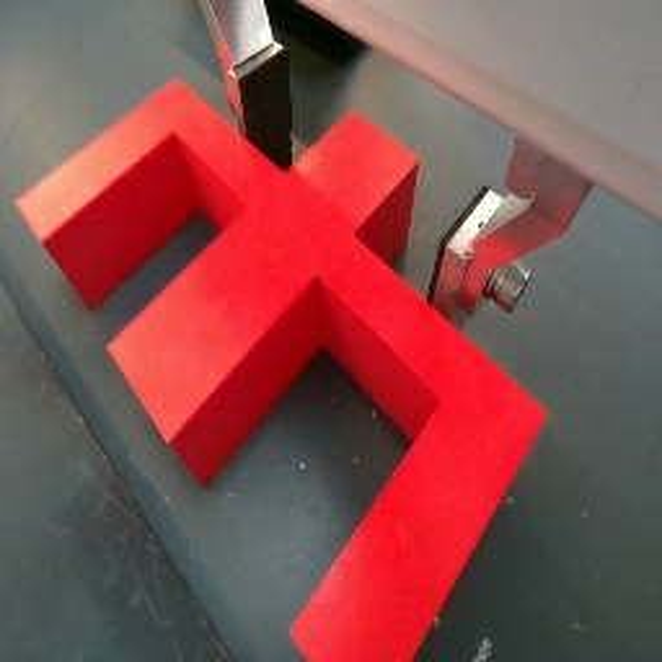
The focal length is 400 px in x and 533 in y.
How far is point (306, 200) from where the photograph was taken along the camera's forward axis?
0.128 m

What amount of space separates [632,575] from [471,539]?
0.059 metres

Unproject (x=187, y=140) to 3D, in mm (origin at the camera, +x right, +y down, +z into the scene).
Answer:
(-49, -51, 143)

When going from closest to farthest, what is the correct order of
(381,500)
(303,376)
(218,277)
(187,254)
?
(381,500) < (218,277) < (303,376) < (187,254)

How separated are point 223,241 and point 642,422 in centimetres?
13.7

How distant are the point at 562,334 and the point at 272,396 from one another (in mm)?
101

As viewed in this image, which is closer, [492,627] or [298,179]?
[492,627]

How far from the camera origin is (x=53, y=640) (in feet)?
0.304

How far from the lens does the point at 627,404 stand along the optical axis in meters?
0.127

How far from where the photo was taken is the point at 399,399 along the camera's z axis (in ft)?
0.387

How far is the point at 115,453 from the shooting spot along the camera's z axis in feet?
0.430

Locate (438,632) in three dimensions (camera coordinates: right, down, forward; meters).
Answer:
(0.030, 0.060, 0.106)

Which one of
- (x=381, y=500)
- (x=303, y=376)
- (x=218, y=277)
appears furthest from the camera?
(x=303, y=376)

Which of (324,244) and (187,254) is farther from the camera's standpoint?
(187,254)

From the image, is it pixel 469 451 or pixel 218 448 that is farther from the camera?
pixel 218 448

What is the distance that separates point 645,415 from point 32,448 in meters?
0.186

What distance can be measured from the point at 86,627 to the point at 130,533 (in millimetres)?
19

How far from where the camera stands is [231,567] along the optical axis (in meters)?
0.115

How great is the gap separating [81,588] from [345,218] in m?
0.102

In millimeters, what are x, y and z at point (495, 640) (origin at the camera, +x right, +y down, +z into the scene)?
(45, 61, 105)

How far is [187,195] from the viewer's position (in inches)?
6.42

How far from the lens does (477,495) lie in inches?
3.50

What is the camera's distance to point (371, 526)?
0.290 feet
